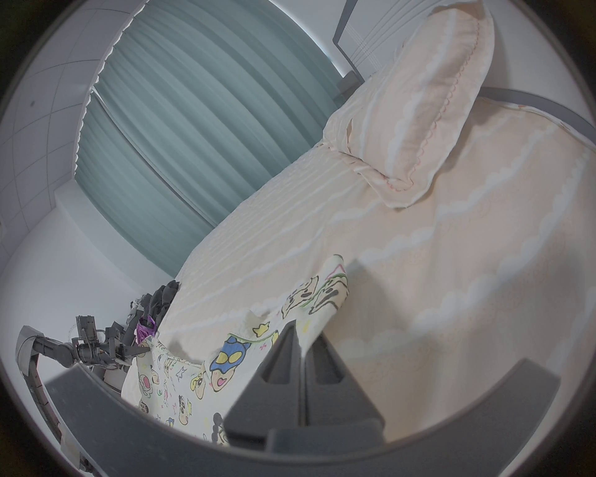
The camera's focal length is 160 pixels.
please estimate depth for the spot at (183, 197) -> roughly 55.5 in
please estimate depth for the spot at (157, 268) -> roughly 80.1 in
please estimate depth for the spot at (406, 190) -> roughly 6.4 in
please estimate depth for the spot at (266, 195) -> roughly 28.7 in
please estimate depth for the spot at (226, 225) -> roughly 37.4 in
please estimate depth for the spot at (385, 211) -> roughly 6.8 in
